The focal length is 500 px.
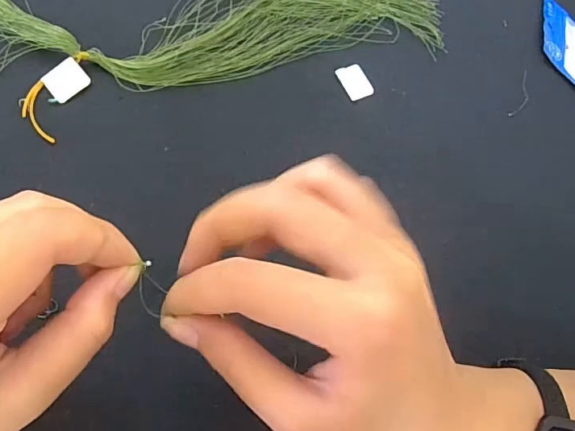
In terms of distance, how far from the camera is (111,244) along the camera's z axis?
0.14m

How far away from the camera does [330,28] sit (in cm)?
28.9

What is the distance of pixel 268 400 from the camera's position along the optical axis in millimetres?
149

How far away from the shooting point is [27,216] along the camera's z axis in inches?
4.52

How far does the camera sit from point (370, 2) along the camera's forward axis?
308 millimetres

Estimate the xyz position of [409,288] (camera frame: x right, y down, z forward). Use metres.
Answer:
(0.038, 0.022, 0.148)

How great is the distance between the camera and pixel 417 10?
1.052 feet

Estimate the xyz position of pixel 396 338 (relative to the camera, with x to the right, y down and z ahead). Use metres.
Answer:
(0.033, 0.035, 0.139)

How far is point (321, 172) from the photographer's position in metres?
0.16

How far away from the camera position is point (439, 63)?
12.38 inches

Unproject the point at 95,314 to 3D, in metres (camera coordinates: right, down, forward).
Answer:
(-0.055, 0.030, 0.135)

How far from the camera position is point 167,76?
24.2cm
